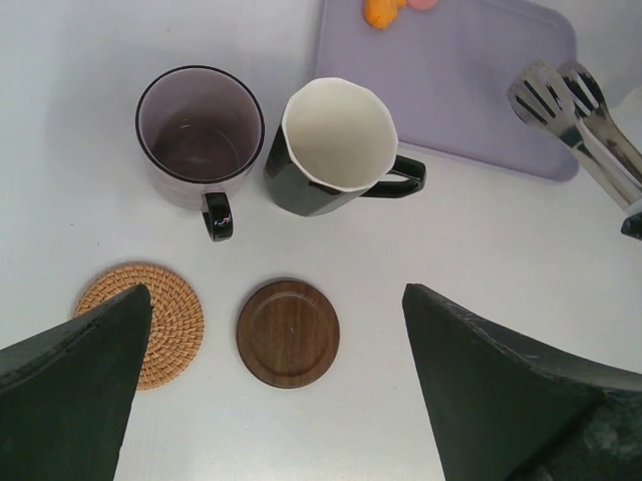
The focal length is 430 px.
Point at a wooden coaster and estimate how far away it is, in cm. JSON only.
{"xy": [288, 334], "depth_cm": 36.5}
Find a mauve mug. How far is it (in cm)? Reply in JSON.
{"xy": [200, 135], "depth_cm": 37.8}
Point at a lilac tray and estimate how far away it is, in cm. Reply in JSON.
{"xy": [467, 81], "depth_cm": 46.5}
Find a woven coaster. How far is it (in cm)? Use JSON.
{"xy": [168, 312], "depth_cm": 34.7}
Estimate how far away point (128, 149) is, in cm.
37.1
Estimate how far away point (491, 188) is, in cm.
44.7
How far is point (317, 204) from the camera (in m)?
0.326
